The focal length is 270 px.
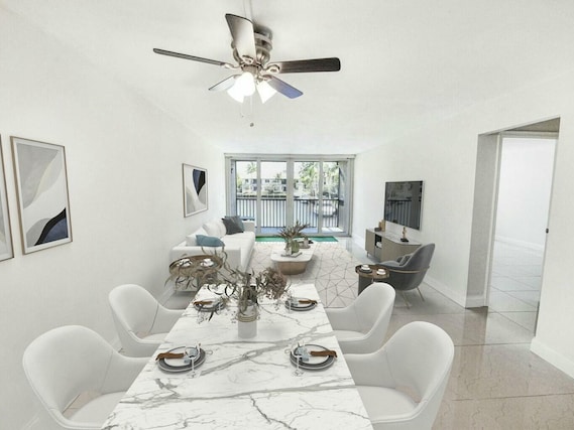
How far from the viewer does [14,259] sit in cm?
154

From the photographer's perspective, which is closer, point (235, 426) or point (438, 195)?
point (235, 426)

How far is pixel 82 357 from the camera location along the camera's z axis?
1.35 m

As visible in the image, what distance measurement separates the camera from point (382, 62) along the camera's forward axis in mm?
2129

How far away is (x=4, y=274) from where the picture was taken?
4.87 ft

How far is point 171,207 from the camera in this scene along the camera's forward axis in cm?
389

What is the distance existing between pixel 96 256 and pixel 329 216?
6839 mm

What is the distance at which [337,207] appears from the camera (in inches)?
333

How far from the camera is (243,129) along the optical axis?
462 cm

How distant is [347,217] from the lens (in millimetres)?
8151

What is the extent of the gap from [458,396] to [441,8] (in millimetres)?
2566

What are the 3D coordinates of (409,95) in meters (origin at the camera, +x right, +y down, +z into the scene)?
(1.28, -1.27, 2.88)

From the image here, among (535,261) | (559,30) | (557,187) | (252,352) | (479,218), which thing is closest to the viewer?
(252,352)

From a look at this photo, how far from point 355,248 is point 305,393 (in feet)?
19.6

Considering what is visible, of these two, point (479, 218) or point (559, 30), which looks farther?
point (479, 218)

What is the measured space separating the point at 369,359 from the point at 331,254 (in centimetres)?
449

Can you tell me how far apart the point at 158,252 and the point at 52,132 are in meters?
1.92

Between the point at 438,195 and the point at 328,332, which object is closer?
the point at 328,332

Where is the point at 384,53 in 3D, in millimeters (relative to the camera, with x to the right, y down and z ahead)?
(713, -1180, 1992)

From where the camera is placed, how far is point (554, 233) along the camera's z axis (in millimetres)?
2419

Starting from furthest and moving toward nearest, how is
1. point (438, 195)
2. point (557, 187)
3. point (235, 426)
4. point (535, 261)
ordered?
point (535, 261), point (438, 195), point (557, 187), point (235, 426)

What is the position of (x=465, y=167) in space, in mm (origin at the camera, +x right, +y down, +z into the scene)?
(2232, -594, 3429)

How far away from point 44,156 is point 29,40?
0.69 metres
